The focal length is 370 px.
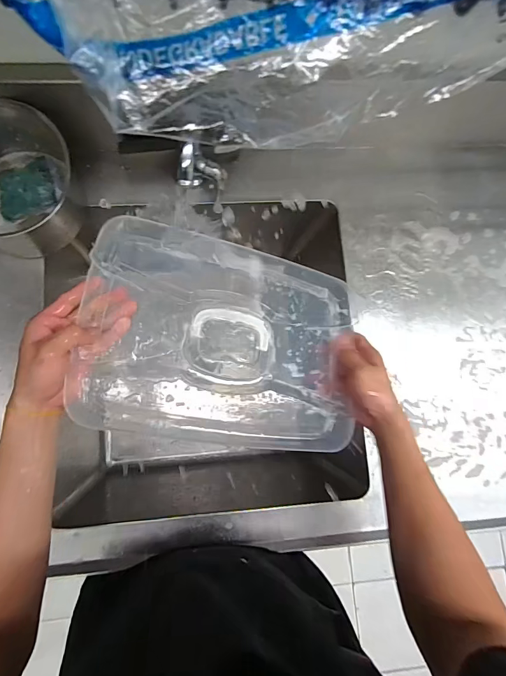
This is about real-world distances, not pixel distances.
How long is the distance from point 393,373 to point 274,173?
409 mm

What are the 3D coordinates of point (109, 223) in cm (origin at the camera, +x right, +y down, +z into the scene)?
(-18.0, -14.3, 44.8)

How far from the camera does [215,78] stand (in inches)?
6.37

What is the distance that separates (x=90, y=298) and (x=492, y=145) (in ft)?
2.46

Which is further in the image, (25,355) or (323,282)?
(323,282)

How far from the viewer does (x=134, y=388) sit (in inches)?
17.82

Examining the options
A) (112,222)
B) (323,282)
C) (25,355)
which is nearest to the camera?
(25,355)

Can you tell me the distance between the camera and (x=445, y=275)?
68.8 centimetres

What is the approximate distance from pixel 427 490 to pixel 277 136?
0.47 m

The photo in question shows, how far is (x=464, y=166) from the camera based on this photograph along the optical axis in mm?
721

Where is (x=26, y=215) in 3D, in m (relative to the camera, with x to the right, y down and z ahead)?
(-0.359, -0.195, 0.558)

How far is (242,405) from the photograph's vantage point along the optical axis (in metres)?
0.51

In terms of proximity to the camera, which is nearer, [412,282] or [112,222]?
[112,222]

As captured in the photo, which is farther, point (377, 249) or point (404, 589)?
point (377, 249)

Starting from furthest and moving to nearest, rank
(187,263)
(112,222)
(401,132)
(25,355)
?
(401,132) > (187,263) > (112,222) > (25,355)

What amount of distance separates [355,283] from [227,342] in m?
0.28

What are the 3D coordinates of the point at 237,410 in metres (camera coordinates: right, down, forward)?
(-0.023, 0.097, 0.511)

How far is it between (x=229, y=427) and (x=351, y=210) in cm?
43.9

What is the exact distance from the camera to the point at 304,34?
15.7cm

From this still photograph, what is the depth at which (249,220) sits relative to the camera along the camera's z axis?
2.117 ft

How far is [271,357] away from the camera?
1.802ft

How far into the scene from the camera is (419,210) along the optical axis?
71.5cm

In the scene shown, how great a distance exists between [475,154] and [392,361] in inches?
16.56
